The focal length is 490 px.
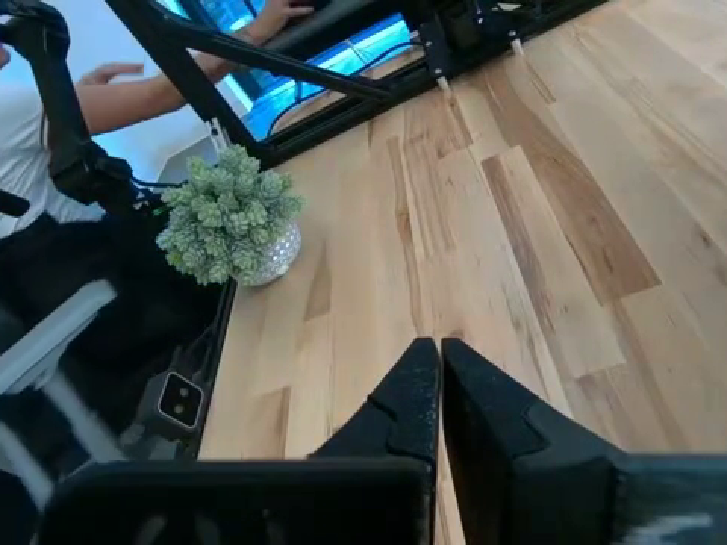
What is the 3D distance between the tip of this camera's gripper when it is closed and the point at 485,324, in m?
0.284

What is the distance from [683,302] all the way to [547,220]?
136 millimetres

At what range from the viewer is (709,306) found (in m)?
0.299

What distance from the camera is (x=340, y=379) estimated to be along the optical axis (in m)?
0.418

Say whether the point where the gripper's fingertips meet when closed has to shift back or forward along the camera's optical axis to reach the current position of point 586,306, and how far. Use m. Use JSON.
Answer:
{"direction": "forward", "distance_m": 0.236}

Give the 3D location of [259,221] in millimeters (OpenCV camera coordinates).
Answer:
(-98, -48, 475)

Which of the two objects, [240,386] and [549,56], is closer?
[240,386]

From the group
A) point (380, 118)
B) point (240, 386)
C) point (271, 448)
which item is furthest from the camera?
point (380, 118)

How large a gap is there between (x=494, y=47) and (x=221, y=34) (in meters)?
0.364

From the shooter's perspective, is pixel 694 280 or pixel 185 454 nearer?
pixel 694 280

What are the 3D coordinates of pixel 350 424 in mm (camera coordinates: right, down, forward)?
(-2, 21, 67)

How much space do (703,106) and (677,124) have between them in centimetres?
2.8

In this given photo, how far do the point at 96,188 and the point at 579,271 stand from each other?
670 millimetres

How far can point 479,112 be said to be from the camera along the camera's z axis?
1.923ft

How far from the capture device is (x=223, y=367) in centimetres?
50.7

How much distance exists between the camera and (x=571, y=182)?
0.433 m

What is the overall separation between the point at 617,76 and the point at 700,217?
0.231 metres

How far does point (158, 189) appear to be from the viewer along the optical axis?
82.5 cm

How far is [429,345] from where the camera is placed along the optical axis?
0.325 feet

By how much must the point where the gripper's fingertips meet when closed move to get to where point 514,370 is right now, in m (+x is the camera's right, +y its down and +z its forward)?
(0.090, 0.050, 0.233)

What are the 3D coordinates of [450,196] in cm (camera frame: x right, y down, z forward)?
(9.1, -7.9, 50.7)

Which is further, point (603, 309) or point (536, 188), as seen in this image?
point (536, 188)

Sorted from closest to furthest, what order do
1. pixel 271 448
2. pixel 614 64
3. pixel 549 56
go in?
1. pixel 271 448
2. pixel 614 64
3. pixel 549 56

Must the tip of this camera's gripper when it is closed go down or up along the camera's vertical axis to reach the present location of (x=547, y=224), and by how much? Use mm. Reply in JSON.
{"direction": "up", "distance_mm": 60}

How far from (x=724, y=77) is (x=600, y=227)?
0.200 metres

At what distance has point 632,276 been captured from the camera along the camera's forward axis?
0.341 m

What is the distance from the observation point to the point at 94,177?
2.329 ft
